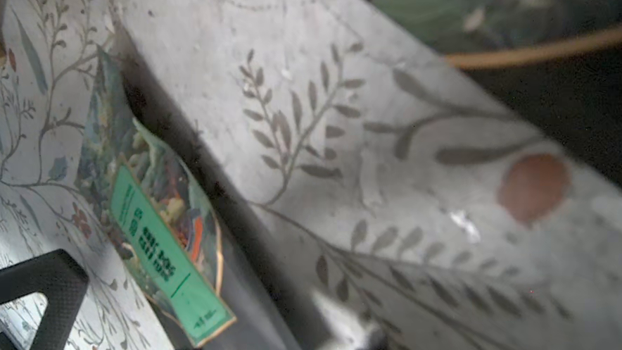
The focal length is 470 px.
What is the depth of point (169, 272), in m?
0.13
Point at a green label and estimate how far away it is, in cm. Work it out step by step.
Position in the image: (202, 313)
Edge pixels: (112, 191), (216, 334)
Span in pixels = √((216 − 112)² + (334 − 191)²) = 177 px
True span ≈ 4.9 cm
Distance from the camera = focal length × true span / span in pixels = 470 × 4.9 / 177 = 13.0 cm
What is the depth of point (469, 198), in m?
0.07
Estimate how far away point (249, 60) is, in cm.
9.3
